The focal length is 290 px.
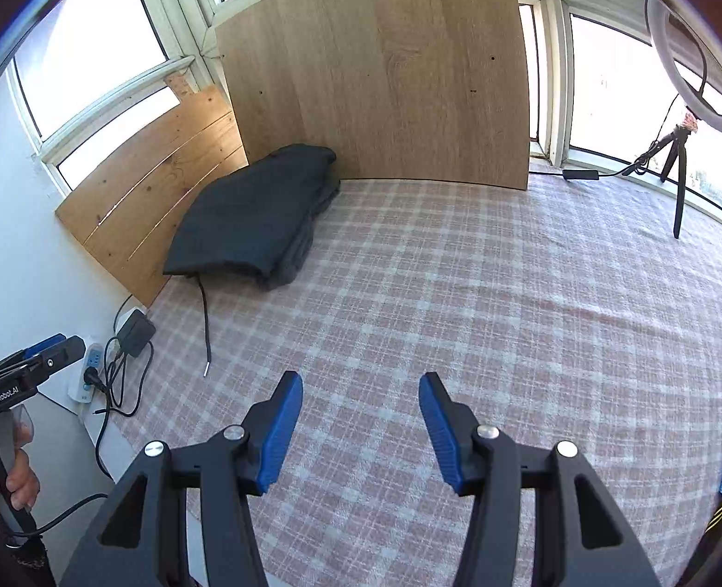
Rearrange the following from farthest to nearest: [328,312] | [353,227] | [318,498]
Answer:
1. [353,227]
2. [328,312]
3. [318,498]

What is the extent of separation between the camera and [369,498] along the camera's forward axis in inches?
7.50

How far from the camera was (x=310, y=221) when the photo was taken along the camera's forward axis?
1.345ft

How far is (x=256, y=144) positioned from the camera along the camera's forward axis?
1.710ft

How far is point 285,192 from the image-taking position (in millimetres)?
420

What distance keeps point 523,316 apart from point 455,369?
0.305ft

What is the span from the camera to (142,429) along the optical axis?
27.1 centimetres

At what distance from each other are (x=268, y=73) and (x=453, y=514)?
0.681 metres

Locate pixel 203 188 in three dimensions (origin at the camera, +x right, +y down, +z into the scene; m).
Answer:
(-0.337, -0.227, 0.516)

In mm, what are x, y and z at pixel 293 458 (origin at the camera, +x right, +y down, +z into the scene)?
(-61, 151, 224)

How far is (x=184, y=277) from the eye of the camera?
1.477ft

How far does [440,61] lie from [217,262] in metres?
0.428

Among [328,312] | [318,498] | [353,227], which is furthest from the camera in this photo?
[353,227]

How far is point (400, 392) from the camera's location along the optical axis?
0.801 feet

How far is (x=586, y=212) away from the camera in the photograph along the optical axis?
31.9 cm

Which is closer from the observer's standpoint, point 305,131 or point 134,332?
point 134,332

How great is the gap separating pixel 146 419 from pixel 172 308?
0.195 metres

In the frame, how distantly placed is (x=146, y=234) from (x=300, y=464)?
0.488 metres

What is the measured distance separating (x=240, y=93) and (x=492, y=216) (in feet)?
1.782

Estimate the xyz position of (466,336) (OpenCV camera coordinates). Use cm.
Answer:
(10.2, 4.1, 26.1)

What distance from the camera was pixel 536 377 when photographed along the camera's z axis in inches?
8.53

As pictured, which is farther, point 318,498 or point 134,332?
point 134,332
